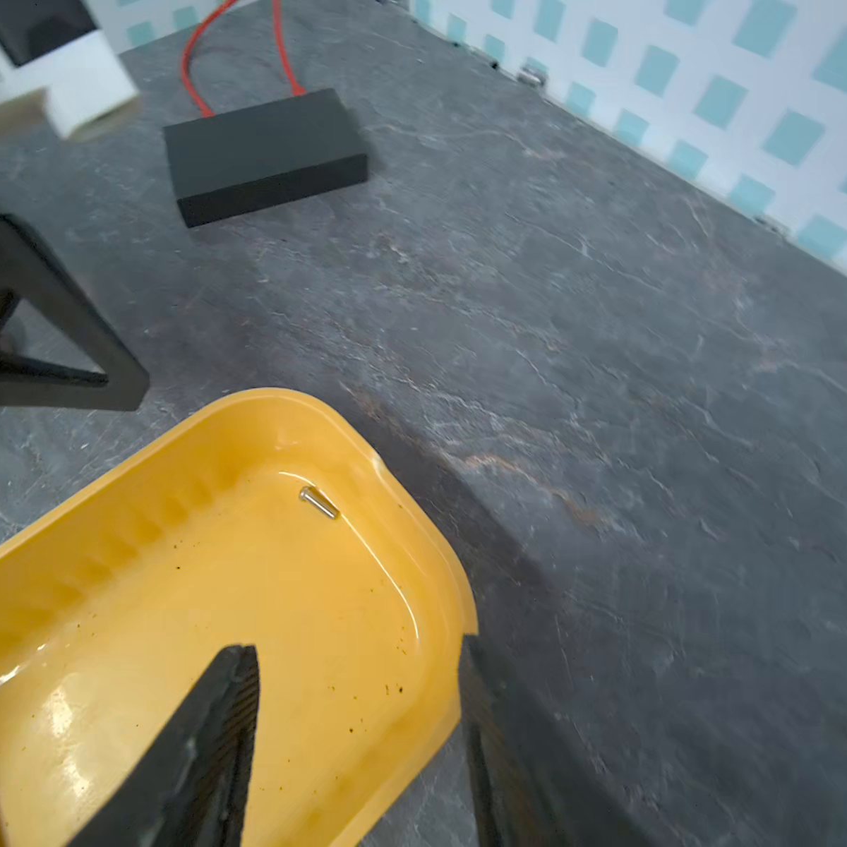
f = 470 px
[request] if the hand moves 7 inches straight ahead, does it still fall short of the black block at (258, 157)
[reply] Yes.
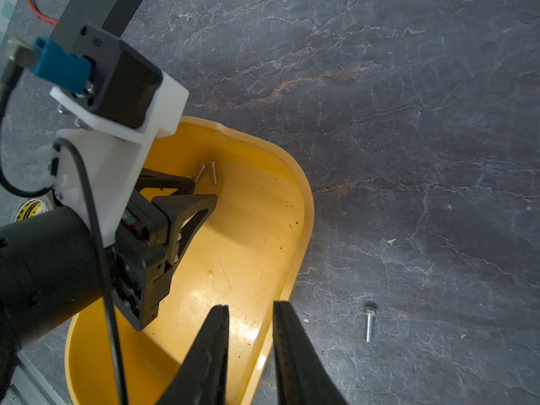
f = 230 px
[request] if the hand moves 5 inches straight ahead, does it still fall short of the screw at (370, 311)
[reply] No.
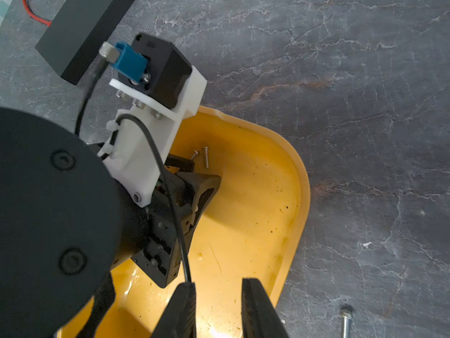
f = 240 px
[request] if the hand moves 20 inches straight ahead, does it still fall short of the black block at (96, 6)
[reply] No.
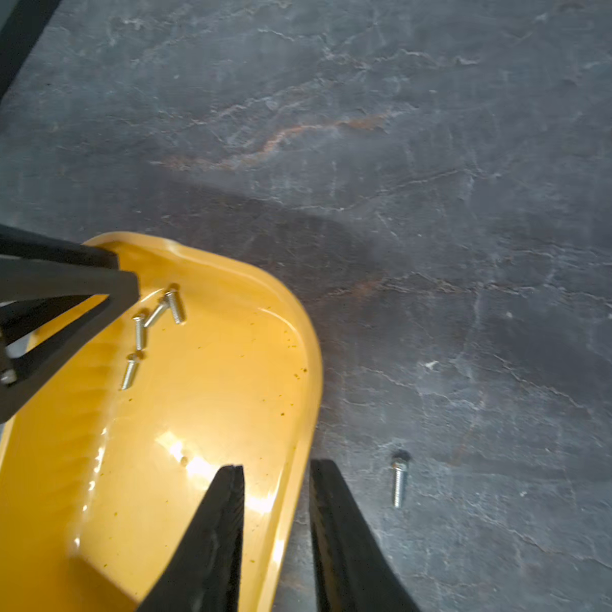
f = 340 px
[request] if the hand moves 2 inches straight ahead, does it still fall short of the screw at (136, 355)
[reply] Yes.
